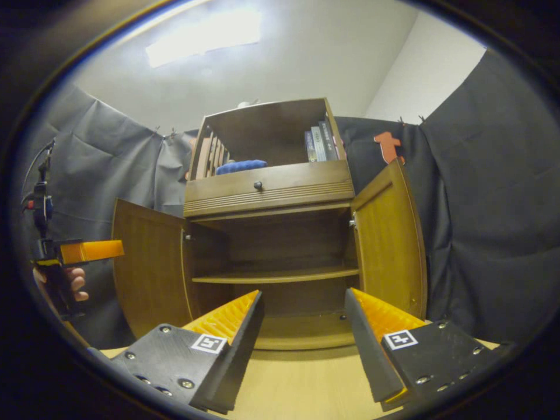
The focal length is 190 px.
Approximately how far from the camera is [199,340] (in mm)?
63

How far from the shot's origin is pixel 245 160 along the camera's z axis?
1.07 metres

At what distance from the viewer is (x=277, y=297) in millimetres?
811

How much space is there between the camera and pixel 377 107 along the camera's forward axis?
1.89 meters

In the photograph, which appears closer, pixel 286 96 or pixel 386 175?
pixel 386 175

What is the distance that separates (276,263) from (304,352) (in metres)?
0.49

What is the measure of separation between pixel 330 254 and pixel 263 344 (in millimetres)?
553

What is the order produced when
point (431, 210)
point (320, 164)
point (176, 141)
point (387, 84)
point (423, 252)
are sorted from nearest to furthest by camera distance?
point (423, 252) < point (320, 164) < point (431, 210) < point (176, 141) < point (387, 84)

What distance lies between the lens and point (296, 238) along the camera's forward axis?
87.3 cm

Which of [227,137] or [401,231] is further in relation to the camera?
[227,137]

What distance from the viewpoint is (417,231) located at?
0.21 metres

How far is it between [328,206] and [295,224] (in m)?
0.37

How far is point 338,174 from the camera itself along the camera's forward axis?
543 millimetres

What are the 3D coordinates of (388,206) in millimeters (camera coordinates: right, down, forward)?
(196, -8, 299)

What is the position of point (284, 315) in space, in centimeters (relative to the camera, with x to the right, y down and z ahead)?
(1.0, 58.7, 78.4)

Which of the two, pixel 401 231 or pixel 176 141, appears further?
pixel 176 141

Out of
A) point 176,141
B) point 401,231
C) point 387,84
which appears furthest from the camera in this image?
point 387,84

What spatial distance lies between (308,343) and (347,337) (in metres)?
0.13

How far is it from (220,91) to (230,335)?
258.3 cm

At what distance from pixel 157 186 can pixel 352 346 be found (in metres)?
1.20

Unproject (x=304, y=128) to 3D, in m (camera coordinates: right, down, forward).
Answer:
(0.118, -0.497, 0.907)

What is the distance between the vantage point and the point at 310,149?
729mm

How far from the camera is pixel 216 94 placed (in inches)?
72.81
